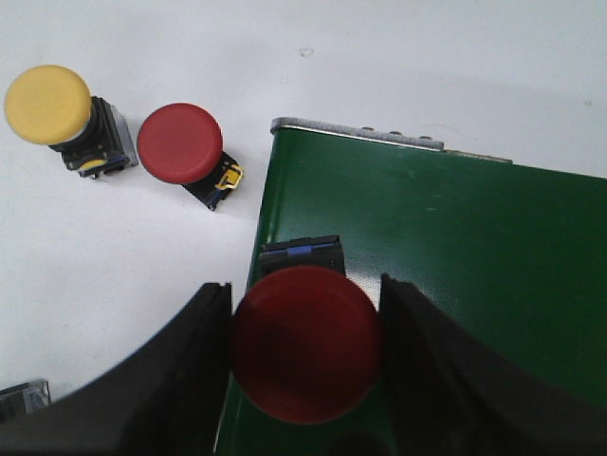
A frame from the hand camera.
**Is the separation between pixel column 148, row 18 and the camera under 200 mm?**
nope

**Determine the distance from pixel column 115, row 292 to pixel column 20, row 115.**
about 111 mm

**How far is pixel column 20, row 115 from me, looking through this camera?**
about 211 mm

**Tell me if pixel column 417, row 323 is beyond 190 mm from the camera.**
nope

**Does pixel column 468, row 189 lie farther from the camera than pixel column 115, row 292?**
nope

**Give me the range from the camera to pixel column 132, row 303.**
about 271 mm

